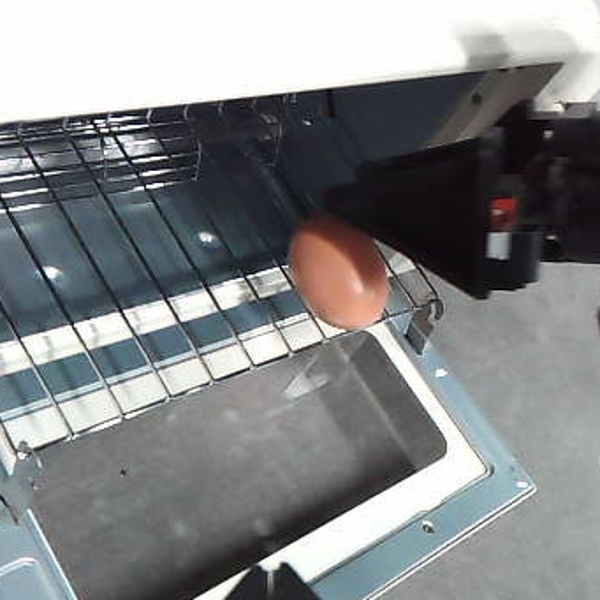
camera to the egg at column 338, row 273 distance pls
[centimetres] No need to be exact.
38 cm

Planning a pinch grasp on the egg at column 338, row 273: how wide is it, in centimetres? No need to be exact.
5 cm

